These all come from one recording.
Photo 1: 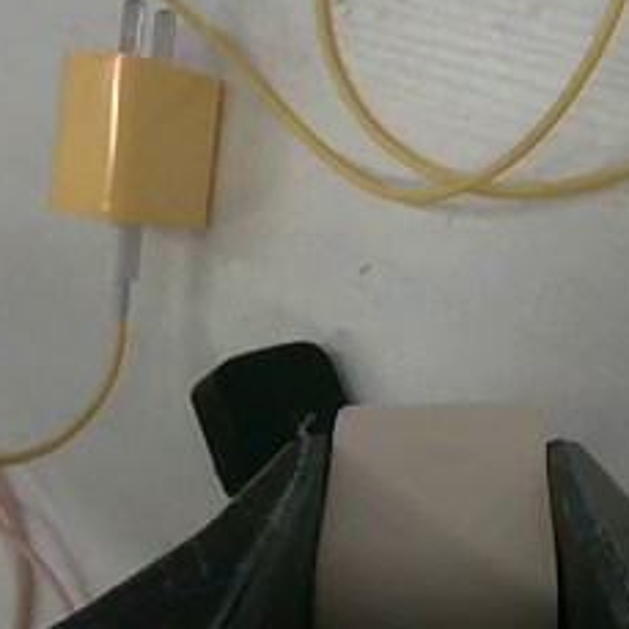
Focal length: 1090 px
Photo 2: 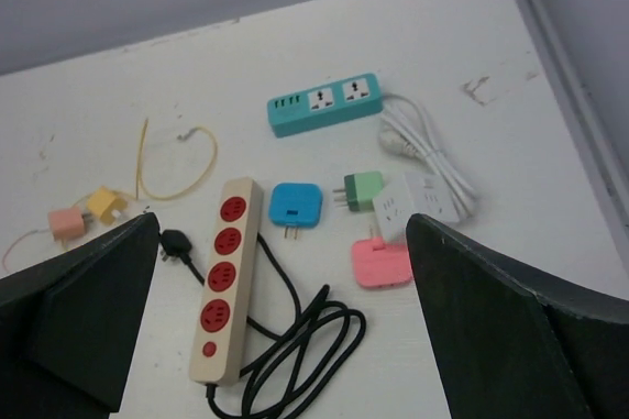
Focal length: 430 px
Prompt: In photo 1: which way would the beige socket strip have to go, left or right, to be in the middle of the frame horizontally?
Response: left

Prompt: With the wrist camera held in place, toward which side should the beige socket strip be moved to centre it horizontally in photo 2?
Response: right

